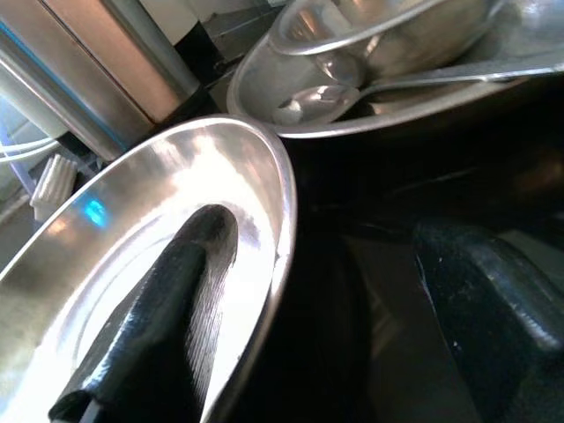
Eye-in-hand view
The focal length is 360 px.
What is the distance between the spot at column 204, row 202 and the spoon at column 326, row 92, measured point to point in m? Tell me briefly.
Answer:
~0.083 metres
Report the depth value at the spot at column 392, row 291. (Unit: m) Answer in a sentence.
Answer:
It's about 0.111 metres away.
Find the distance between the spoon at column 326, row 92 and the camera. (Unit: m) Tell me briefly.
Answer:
Depth: 0.167 metres.
